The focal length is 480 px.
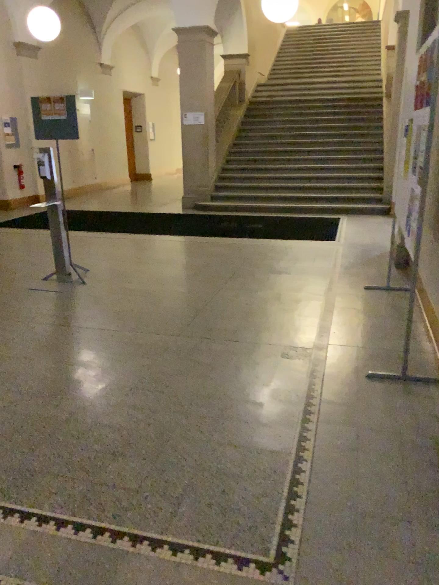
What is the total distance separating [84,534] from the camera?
6.00ft

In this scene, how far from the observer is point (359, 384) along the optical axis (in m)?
2.88

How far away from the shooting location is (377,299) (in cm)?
429

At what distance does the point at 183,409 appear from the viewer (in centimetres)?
267

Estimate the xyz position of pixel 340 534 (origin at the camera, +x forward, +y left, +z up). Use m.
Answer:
(1.81, -0.46, -0.93)

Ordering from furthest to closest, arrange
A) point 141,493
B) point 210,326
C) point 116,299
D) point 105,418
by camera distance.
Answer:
point 116,299 > point 210,326 > point 105,418 > point 141,493

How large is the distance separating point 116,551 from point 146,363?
1.53m

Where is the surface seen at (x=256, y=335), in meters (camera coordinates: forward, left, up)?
(3.59, -0.28, -0.37)

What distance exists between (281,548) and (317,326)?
2.13 m

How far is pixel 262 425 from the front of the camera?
8.22 ft

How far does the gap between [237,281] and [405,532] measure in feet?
10.7

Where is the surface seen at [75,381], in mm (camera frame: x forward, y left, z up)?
(2975, 881, -588)

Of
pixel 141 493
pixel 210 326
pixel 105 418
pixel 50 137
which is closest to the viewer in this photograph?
pixel 141 493

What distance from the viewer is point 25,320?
13.1ft

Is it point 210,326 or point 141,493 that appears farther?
point 210,326

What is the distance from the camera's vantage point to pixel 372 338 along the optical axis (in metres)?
3.50

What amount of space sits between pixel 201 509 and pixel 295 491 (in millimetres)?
404

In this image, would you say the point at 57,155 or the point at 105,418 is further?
the point at 57,155

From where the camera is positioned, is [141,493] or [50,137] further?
[50,137]

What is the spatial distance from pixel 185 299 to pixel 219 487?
246cm

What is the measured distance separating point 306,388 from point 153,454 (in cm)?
102

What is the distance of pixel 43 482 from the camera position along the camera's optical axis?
2115mm

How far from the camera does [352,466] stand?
2.18 meters
